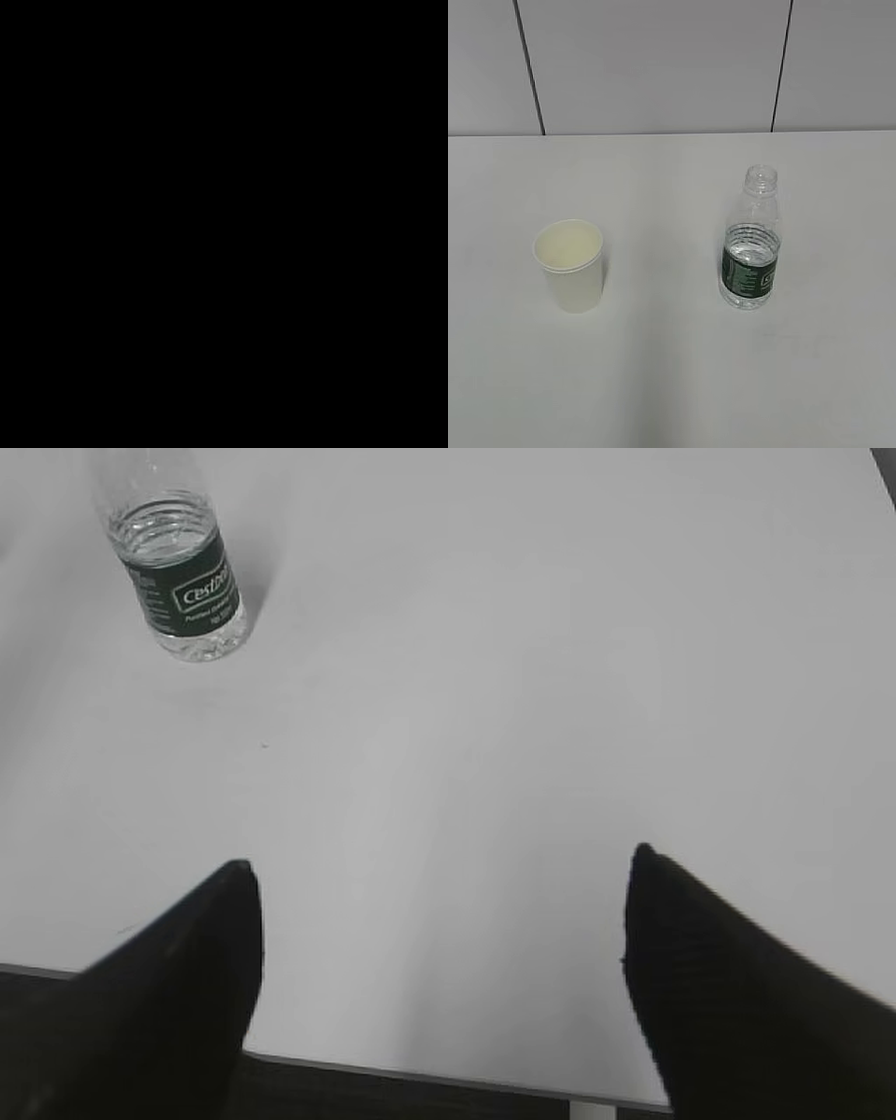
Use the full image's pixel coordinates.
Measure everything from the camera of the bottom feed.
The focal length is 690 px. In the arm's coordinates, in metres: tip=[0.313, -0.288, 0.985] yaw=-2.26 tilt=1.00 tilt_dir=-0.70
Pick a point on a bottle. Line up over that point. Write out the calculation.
Bottle: pixel (179, 566)
Spot straight below the gripper: (426, 1082)
Offset right in the picture ≈ -0.133 m
Offset up in the picture ≈ 0.244 m
Picture right, in the arm's axes = (cos(yaw), sin(yaw)) = (cos(-2.26), sin(-2.26)) = (-0.636, -0.772)
Picture up, in the arm's axes = (-sin(yaw), cos(yaw)) = (0.772, -0.636)
Move = offset right × picture right + offset up × picture up = -0.133 × (-0.636, -0.772) + 0.244 × (0.772, -0.636) = (0.273, -0.053) m
Goal = tip + move = (0.313, -0.288) + (0.273, -0.053) = (0.586, -0.341) m
Length of the move = √(0.273² + (-0.053)²) = 0.278 m
Lined up before the move (within 0.02 m)? 0.278 ≥ 0.02, so no
